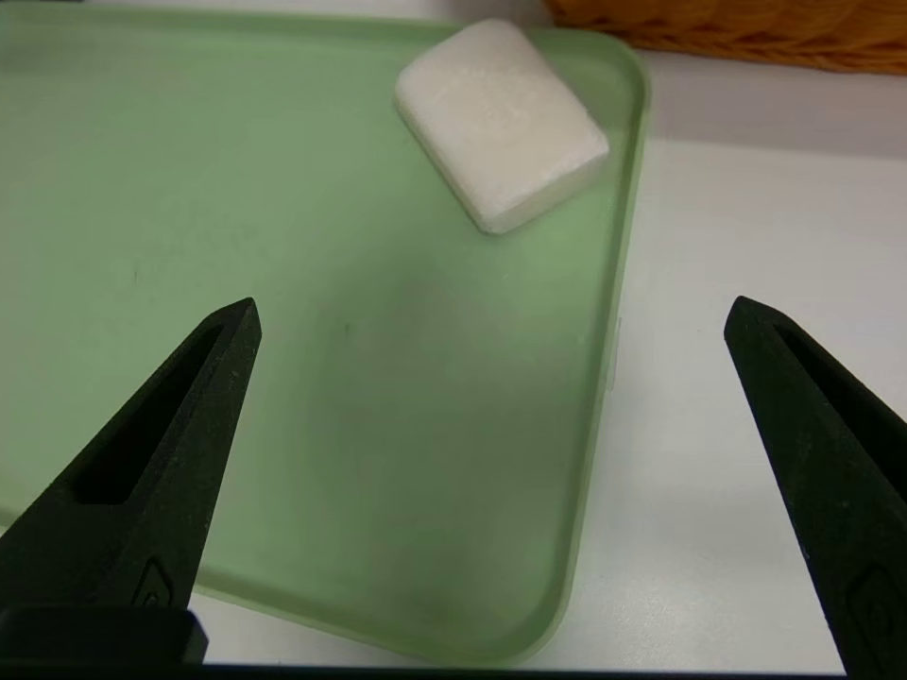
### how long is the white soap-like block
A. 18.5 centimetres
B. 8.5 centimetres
B.

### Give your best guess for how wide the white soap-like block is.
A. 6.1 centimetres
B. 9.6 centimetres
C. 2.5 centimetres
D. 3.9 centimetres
A.

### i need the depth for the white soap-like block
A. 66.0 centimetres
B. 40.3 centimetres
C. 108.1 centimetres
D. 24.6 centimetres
D.

